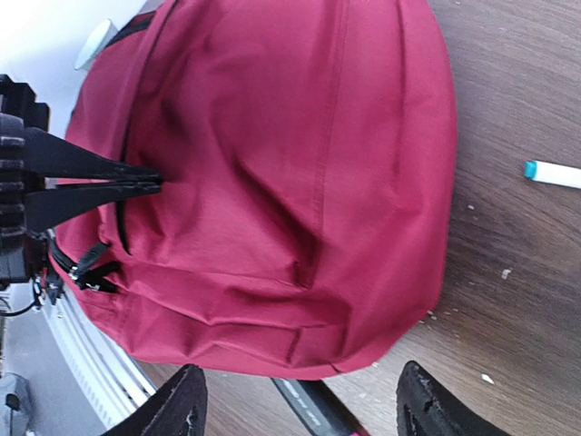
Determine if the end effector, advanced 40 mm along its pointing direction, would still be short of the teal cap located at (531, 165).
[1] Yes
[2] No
[1]
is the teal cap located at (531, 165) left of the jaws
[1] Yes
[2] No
[2]
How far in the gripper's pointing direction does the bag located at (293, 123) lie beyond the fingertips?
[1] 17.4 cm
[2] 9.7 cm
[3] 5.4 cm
[2]
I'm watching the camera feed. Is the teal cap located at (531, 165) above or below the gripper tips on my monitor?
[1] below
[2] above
[2]
